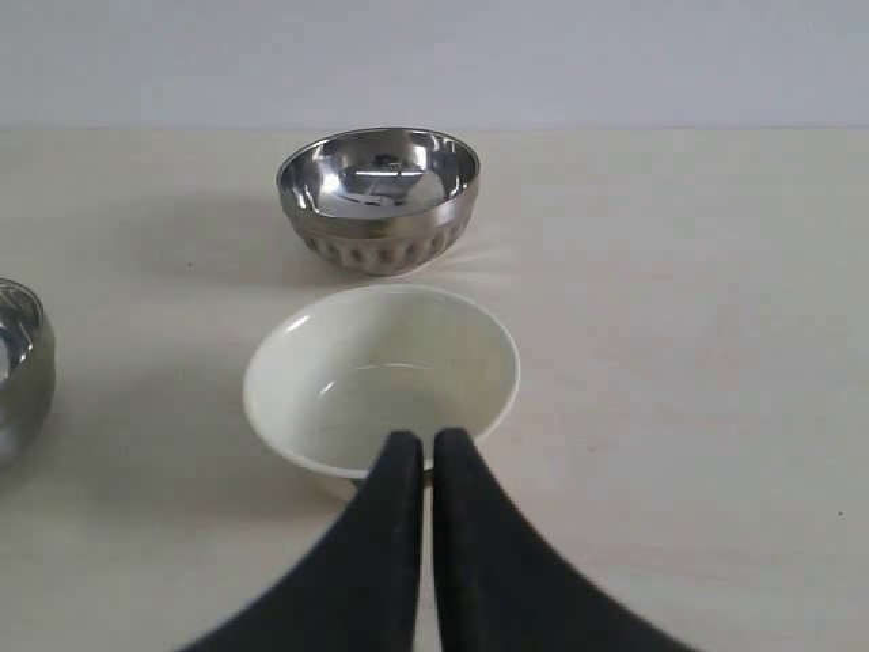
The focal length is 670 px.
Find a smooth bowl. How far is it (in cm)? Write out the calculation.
Position in the image: (21, 367)
Opposite edges: (27, 288), (27, 446)
Size in pixels = 446 − 288 = 158 px
True size ≈ 7.8 cm
Distance = focal length × true size ÷ size in pixels = 670 × 7.8 ÷ 158 = 33.1 cm
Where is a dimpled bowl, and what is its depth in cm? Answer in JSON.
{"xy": [378, 198], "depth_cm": 49.4}
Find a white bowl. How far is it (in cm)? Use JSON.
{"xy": [382, 375], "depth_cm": 37.8}
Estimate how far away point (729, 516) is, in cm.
30.0
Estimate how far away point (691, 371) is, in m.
0.375
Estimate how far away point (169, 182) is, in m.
0.605
